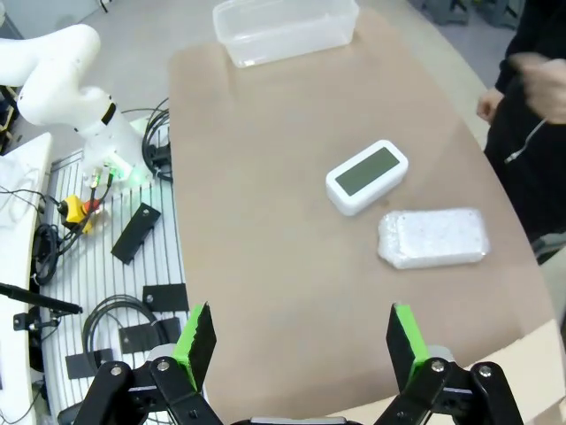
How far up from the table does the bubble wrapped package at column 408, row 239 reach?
Approximately 53 mm

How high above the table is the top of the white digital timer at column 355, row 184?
Approximately 46 mm

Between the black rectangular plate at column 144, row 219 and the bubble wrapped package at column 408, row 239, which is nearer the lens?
The bubble wrapped package

